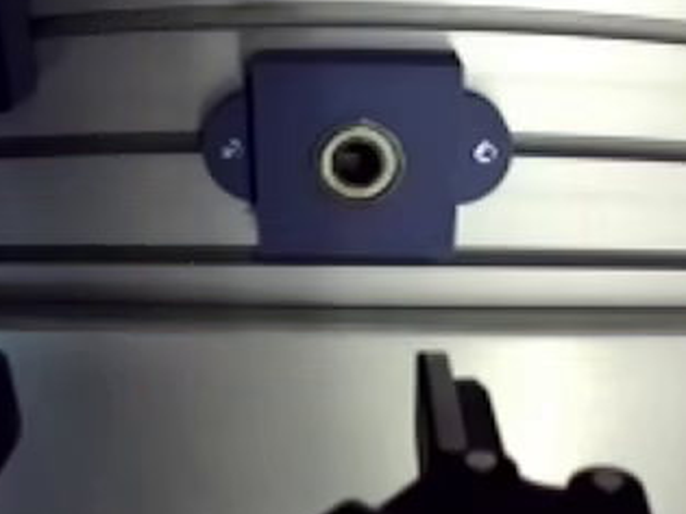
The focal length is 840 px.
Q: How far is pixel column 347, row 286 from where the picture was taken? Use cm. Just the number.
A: 35.5
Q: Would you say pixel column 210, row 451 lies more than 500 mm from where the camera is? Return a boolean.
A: false
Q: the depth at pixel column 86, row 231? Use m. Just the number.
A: 0.344
